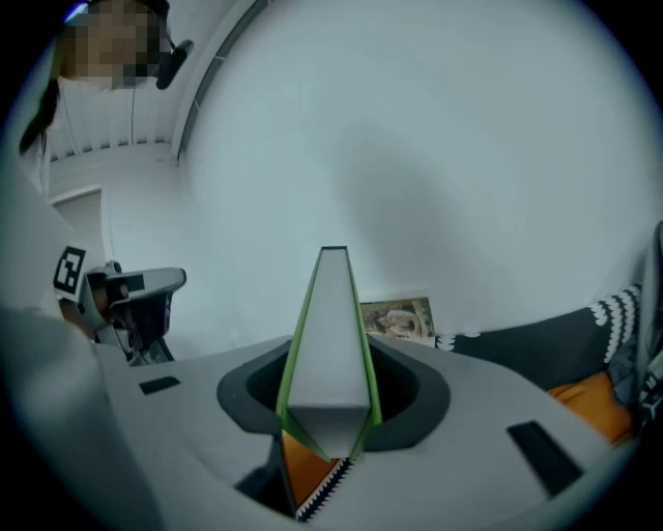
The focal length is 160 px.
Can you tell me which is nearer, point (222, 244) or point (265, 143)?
point (265, 143)

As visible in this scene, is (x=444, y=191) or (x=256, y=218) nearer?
(x=444, y=191)

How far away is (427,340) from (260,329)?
3.627 ft

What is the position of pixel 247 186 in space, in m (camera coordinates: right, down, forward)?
(-0.416, -0.375, 0.673)

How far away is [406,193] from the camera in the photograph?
0.33m

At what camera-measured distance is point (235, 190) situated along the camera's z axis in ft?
2.43

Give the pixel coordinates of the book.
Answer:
(332, 332)

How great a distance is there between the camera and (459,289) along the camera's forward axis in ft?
1.05

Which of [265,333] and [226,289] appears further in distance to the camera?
[226,289]

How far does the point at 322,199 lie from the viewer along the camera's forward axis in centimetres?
46.5

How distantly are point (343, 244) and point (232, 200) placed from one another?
0.75m

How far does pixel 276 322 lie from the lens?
0.88m

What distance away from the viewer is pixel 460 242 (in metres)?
0.29

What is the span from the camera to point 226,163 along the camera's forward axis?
0.74 metres

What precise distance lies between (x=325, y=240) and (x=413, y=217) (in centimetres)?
27.1

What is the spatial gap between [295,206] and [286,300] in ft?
1.46

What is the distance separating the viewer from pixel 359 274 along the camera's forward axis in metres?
0.47

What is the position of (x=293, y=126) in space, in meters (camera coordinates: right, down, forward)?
(-0.133, -0.478, 0.439)
